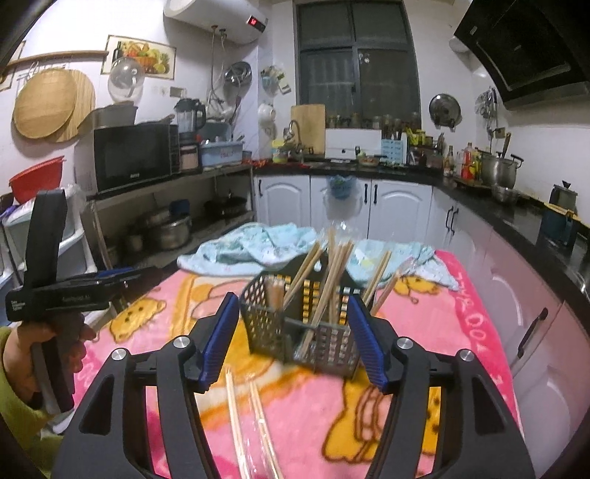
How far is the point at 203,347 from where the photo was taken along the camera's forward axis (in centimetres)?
7.9

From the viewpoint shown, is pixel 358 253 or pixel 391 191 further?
pixel 391 191

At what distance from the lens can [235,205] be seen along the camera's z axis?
60.56 inches

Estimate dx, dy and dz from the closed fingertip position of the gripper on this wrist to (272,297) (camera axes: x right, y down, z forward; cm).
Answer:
(-2.4, 2.5, 11.9)

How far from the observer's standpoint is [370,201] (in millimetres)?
1400

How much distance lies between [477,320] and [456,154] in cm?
168.9

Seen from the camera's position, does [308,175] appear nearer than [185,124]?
No

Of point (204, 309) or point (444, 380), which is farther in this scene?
point (204, 309)

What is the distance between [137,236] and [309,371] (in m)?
1.091

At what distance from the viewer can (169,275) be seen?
38.72 inches

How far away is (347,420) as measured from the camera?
0.718ft

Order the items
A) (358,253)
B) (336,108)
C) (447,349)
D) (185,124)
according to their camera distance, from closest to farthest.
(447,349) → (358,253) → (185,124) → (336,108)

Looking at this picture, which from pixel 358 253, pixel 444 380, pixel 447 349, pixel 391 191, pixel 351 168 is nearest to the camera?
pixel 444 380

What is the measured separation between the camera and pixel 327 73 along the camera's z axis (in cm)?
175.9

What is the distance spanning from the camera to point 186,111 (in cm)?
100.1

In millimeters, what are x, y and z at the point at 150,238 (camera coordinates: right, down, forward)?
(-752, -22, 1028)

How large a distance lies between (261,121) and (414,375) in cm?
203.3

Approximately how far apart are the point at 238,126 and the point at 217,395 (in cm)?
199.5

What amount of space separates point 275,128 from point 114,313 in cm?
195.8

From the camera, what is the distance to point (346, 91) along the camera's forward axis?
175.8cm

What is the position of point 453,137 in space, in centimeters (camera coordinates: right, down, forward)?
(135.3, -88.2, 139.9)

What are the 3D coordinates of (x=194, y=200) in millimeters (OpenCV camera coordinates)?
(-735, -314, 1561)

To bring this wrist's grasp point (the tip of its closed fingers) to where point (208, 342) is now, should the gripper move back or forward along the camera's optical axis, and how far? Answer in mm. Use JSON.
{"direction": "back", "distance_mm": 47}

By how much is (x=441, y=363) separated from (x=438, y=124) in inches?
81.71

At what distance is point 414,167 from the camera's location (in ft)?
5.149

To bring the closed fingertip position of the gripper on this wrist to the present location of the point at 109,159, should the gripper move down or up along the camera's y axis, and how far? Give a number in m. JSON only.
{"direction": "up", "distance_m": 0.358}

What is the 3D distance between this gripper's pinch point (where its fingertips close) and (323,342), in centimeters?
17.2
